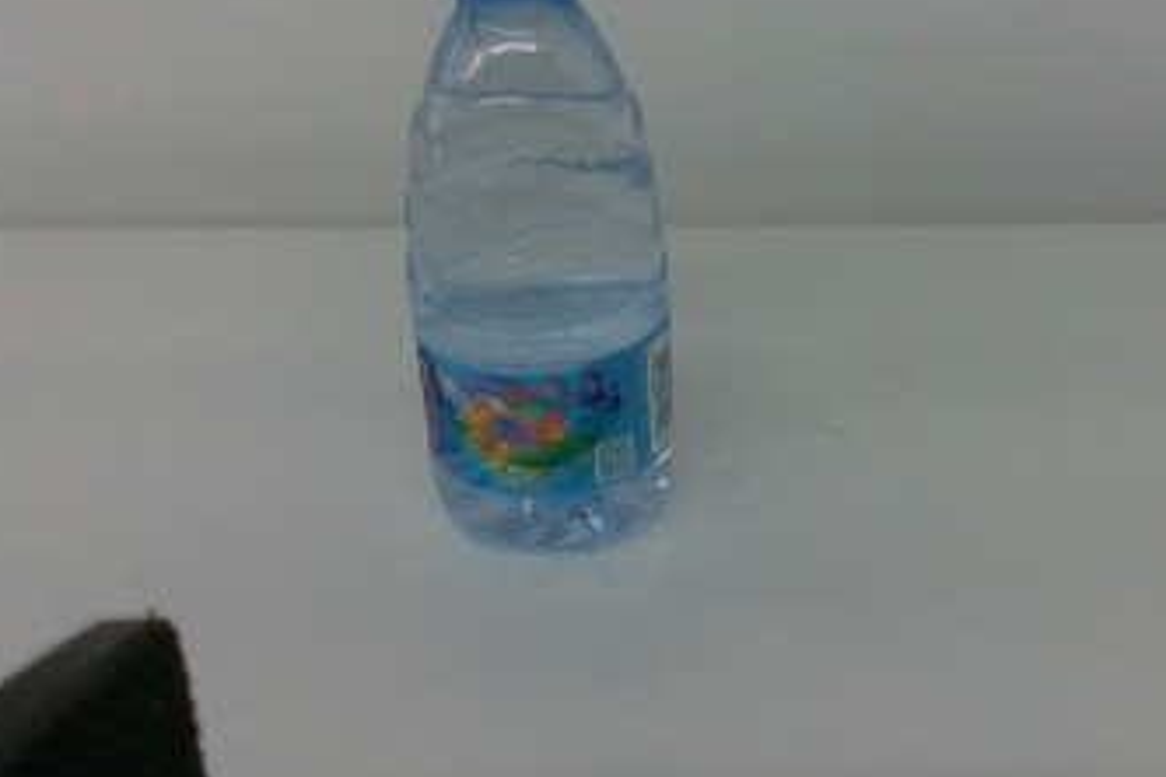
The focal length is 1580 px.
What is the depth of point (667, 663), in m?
0.391
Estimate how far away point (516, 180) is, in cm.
36.0
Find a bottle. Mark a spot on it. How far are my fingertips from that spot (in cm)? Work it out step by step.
Where the fingertips would meet: pixel (832, 756), depth: about 11.9 cm
Bottle: pixel (537, 236), depth: about 36.5 cm
Forward = object depth - fingertip depth = 36.5 - 11.9 = 24.6 cm
Right of the fingertips: about -5.3 cm
Down from the fingertips: about -5.4 cm
Straight-line distance = sqrt(forward^2 + right^2 + down^2) = sqrt(24.6^2 + (-5.3)^2 + (-5.4)^2) = 25.7 cm
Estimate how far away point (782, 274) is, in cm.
57.3
